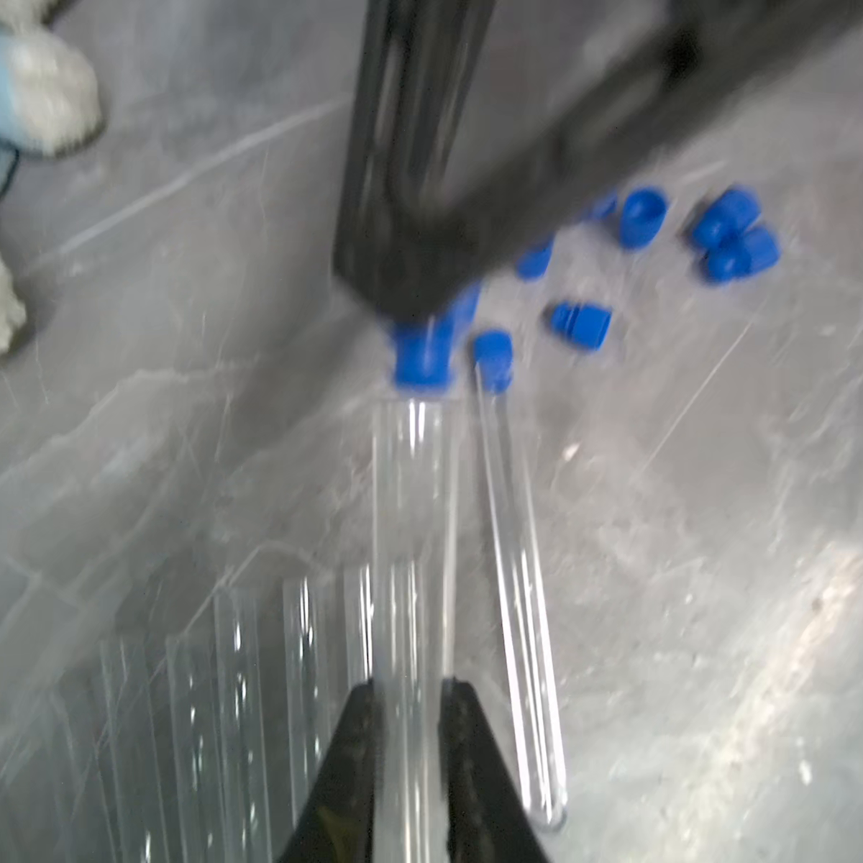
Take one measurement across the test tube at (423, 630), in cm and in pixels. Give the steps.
Physical span ~ 3.0 cm
Endpoints: (372, 629), (452, 631)
Span in the image = sqrt((452 - 372)**2 + (631 - 629)**2) = 80 px
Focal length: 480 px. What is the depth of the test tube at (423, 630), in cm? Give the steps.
Depth = focal length * physical span / span in the image = 480 * 3.0 / 80 = 18.0 cm
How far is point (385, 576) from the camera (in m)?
0.19
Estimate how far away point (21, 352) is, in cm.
24.7
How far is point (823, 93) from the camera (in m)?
0.19
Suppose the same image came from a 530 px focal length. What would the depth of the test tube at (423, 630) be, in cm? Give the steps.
Depth = focal length * physical span / span in the image = 530 * 3.0 / 80 = 19.9 cm
